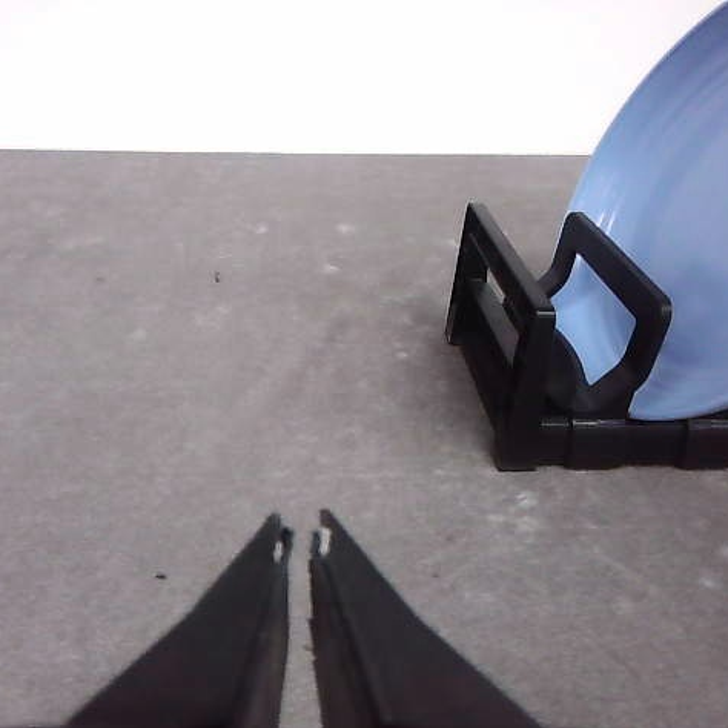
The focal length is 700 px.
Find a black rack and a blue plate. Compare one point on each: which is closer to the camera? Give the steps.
Black rack: pixel (552, 418), depth ≈ 30.7 cm
Blue plate: pixel (675, 183), depth ≈ 37.0 cm
Depths: 30.7 < 37.0
Closer: black rack
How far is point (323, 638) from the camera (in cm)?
9.8
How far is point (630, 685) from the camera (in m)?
0.223
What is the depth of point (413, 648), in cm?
8.1
